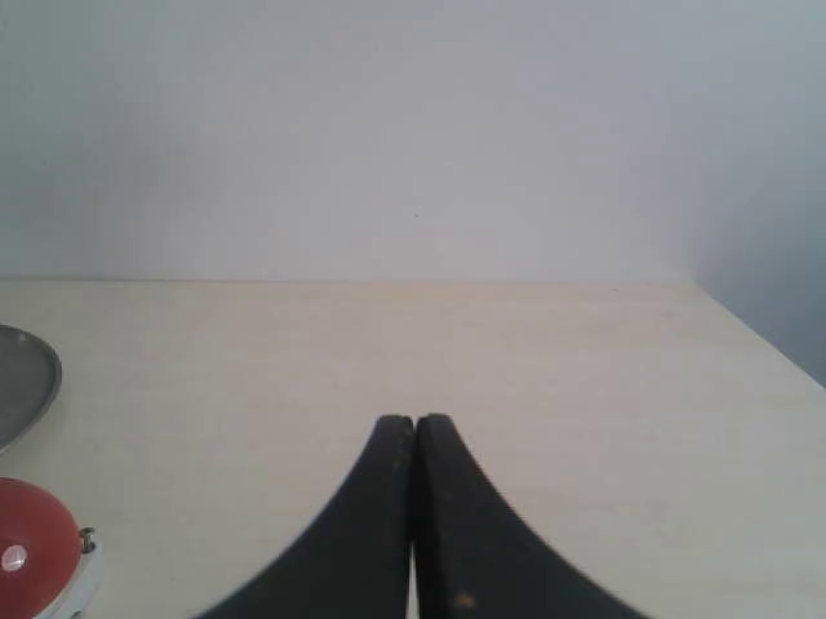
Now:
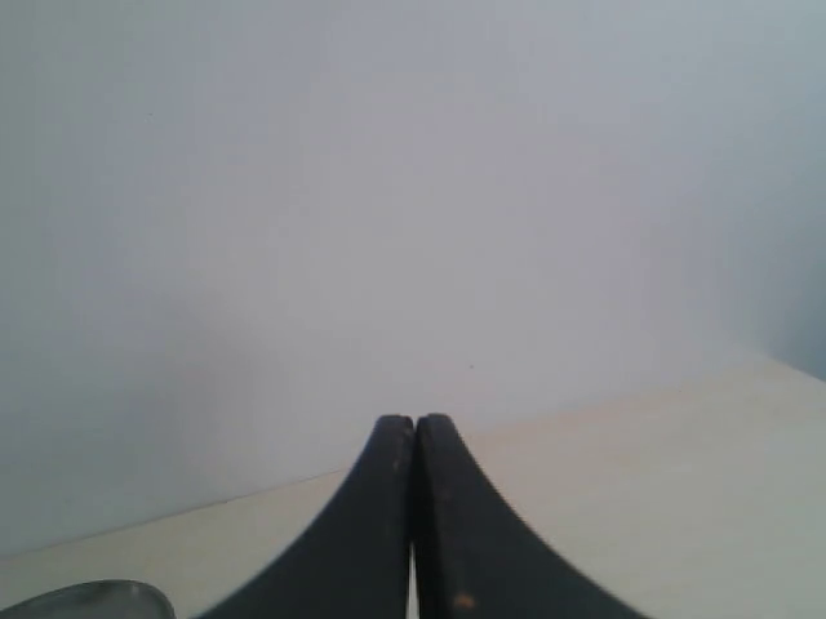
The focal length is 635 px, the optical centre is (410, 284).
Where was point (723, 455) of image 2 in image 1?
[629, 354]
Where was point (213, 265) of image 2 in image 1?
[169, 18]
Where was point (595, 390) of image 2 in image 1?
[529, 268]
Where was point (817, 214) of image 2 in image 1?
[794, 156]
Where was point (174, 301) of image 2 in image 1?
[116, 47]
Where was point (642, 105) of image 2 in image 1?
out of view
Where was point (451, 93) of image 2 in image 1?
out of view
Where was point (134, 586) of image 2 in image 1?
[23, 335]
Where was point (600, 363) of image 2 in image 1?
[543, 243]
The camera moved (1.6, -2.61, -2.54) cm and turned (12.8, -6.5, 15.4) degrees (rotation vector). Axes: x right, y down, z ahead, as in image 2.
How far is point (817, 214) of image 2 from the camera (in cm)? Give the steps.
Match in image 1: (794, 156)
Lens distortion: small
Corrected for the turn = (794, 156) rotated by (-12.8, 6.5, -15.4) degrees = (850, 184)
Parallax in x = 850 - 817 = 33 px
Pixels from centre = 850 - 410 = 440 px
Depth = (focal length · move right - pixels from centre · move ahead) / parallax = (635 · 1.6 - 440 · (-2.54)) / 33 = (1016 - (-1117.6)) / 33 = 2133.6 / 33 = 64.7 cm
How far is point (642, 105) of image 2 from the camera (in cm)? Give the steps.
Match in image 1: out of view, so can't triangulate
Depth ≈ 61.0 cm
